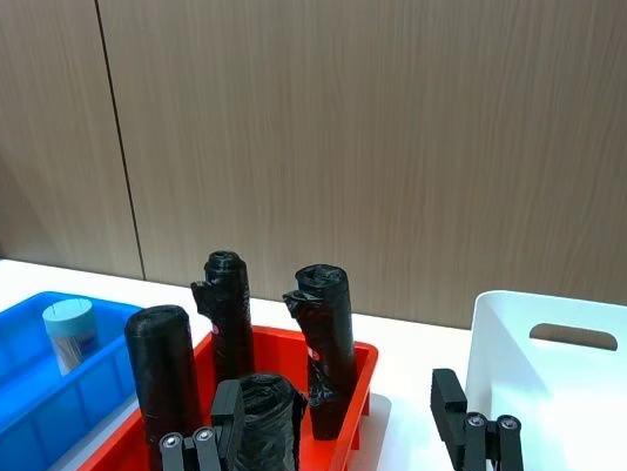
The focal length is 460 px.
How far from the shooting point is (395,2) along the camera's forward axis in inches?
19.95

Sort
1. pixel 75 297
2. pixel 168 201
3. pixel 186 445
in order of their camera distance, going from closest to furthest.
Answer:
pixel 186 445 < pixel 75 297 < pixel 168 201

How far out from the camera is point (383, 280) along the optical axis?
625 millimetres

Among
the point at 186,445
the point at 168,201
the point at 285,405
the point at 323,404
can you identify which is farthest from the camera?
the point at 168,201

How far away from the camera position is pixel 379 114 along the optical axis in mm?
553

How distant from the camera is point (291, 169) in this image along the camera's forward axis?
61.5 cm

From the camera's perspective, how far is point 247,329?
1.484 feet

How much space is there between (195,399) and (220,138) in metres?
0.384

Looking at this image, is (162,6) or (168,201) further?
(168,201)

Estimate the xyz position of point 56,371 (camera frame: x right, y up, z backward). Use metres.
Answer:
(-0.297, -0.158, -0.537)

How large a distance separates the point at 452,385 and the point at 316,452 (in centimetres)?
30.6

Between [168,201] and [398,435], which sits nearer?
[398,435]

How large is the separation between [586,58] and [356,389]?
401mm

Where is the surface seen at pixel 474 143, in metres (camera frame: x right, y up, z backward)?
(0.185, 0.105, -0.527)

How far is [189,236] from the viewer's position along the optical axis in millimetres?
709

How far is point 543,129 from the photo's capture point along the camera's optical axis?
49.7 cm

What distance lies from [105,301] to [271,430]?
378 mm

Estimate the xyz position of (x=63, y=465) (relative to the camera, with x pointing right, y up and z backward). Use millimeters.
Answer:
(-222, -205, -411)

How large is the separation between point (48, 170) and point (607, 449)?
831 millimetres

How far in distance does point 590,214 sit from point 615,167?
0.057 meters

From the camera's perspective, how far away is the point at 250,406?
0.246 m

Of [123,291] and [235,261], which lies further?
[123,291]

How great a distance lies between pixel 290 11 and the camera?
0.548m
